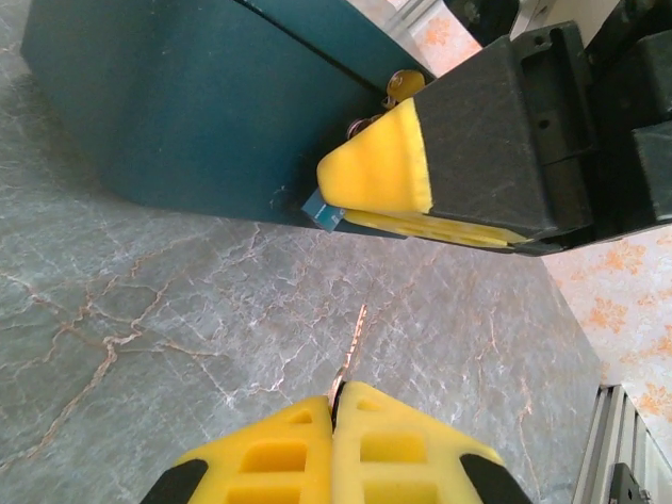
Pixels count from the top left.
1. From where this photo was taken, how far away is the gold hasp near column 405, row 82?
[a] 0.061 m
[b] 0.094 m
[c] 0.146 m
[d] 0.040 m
c
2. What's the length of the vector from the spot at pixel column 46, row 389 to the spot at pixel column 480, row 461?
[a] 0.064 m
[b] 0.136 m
b
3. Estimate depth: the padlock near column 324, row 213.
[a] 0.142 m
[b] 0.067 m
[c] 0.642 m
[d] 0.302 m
a
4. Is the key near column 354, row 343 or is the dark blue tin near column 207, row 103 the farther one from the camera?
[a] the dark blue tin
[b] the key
b
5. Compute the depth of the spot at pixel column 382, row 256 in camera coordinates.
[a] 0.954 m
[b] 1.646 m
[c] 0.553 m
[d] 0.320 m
d
